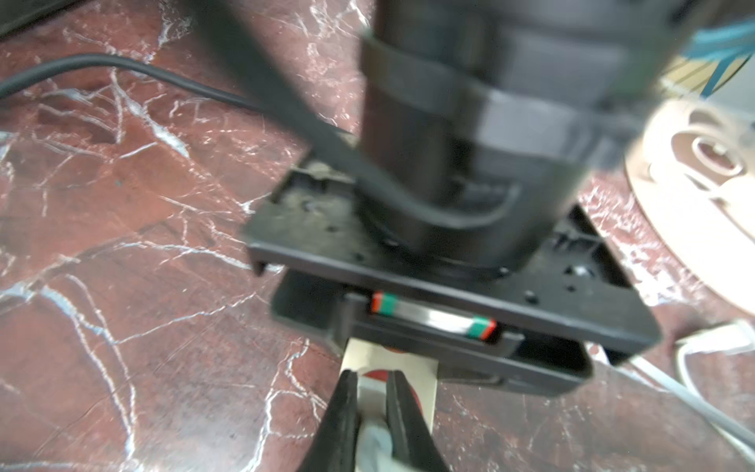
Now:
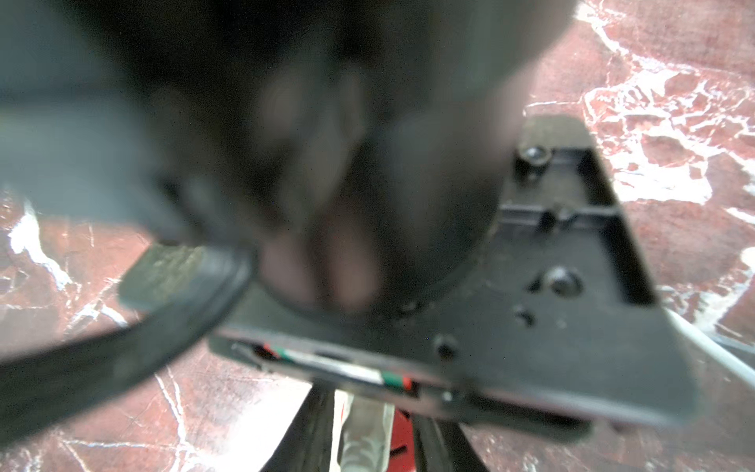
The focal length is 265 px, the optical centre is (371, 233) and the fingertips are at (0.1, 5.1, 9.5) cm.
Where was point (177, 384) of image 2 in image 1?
[134, 387]
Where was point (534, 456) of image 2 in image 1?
[495, 462]
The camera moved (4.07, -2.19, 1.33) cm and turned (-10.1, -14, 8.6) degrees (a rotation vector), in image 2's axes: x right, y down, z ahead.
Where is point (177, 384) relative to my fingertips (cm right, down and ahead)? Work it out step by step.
Match in image 1: (134, 387)
Lens distortion: small
With the camera's turn undone = (134, 387) rotated by (10.1, 14, -8.6) degrees = (260, 335)
Parallax in x = 260 − 177 = 83 px
Pixels from centre = 260 − 371 = -111 px
Depth = (focal length × move right − pixels from centre × move ahead) ÷ parallax = (265 × 4.07 − (-111) × 1.33) ÷ 83 = (1078.55 − (-147.63)) ÷ 83 = 1226.18 ÷ 83 = 14.8 cm
Right of the camera ≈ -10.9 cm
Down from the camera ≈ 7.9 cm
Offset = (right, down, depth) − fingertips = (-10.9, 7.9, 14.8) − (0.1, 5.1, 9.5) = (-11.0, 2.8, 5.3) cm
Would closing now pinch that exact spot? no
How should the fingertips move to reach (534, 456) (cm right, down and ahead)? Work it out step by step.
Match in image 1: (495, 462)
Lens distortion: small
With the camera's turn undone = (495, 462) rotated by (10.1, 14, -8.6) degrees = (595, 394)
Parallax in y = 394 − 456 = -62 px
Pixels from centre = 394 − 233 = 161 px
Depth = (focal length × move down − pixels from centre × move ahead) ÷ parallax = (265 × (-2.19) − 161 × 1.33) ÷ (-62) = (-580.35 − 214.13) ÷ (-62) = -794.48 ÷ (-62) = 12.8 cm
Right of the camera ≈ 7.9 cm
Down from the camera ≈ 10.1 cm
Offset = (right, down, depth) − fingertips = (7.9, 10.1, 12.8) − (0.1, 5.1, 9.5) = (7.8, 5.0, 3.3) cm
Would closing now pinch that exact spot? no
